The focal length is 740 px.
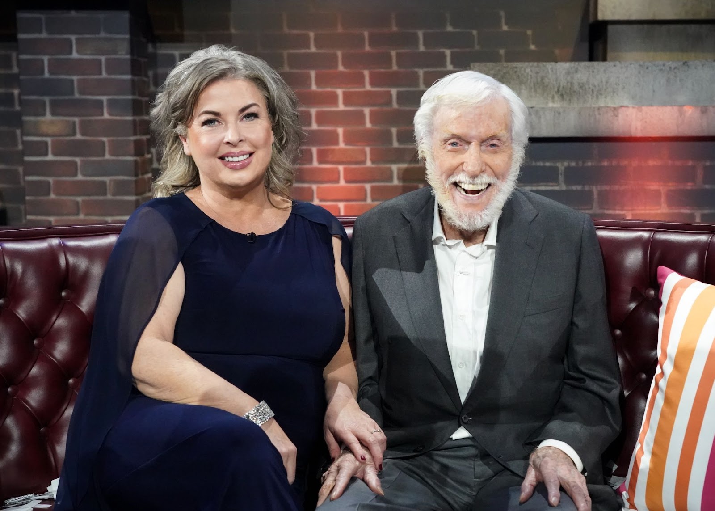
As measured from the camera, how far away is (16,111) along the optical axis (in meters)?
3.69

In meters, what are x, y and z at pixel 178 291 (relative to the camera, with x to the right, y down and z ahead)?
(-0.42, 0.08, 1.74)

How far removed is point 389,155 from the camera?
12.3 feet

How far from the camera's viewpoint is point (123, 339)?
1.65 meters

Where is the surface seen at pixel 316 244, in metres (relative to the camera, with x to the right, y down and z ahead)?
(-0.11, -0.03, 1.92)

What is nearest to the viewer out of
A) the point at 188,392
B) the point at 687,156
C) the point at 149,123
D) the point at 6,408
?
the point at 188,392

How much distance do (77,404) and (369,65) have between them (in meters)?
2.47

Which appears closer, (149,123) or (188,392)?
(188,392)

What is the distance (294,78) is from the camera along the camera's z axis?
3697 millimetres

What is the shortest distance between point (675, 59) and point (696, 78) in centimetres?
36

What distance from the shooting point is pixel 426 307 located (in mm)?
1781

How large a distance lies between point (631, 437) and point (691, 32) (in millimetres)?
2271

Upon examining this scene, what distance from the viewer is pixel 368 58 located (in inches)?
145

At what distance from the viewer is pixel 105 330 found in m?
1.67

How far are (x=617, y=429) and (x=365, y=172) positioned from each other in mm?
2232

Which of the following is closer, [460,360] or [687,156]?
[460,360]

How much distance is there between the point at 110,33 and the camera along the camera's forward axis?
3.32m

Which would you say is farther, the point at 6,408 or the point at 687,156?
the point at 687,156

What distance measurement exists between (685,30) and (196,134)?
2.56 meters

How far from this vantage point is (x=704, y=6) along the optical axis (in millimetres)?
3348

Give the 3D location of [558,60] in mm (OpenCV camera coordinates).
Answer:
(985, -955, 3650)

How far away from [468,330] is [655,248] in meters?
0.57

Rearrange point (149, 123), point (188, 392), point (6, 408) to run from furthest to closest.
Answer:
1. point (149, 123)
2. point (6, 408)
3. point (188, 392)
